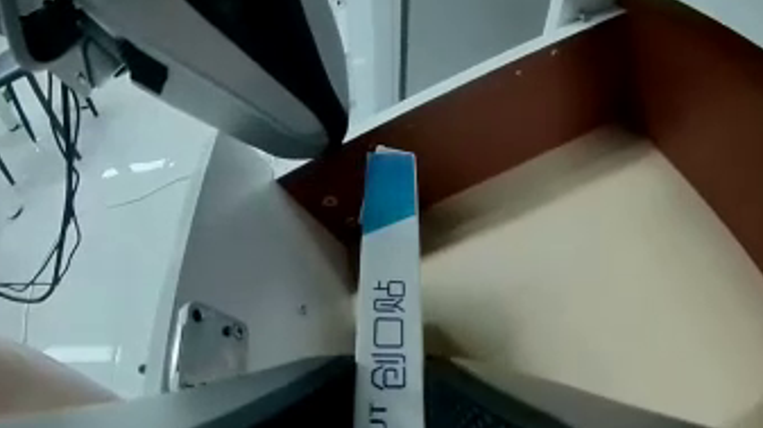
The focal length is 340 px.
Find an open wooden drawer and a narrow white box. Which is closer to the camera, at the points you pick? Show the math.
Open wooden drawer: at (646, 241), depth ≈ 20.1 cm
Narrow white box: at (390, 363), depth ≈ 10.3 cm
Depths: 10.3 < 20.1
Answer: narrow white box
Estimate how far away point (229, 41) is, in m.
0.102
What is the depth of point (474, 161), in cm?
27.3
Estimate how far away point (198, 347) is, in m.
0.115
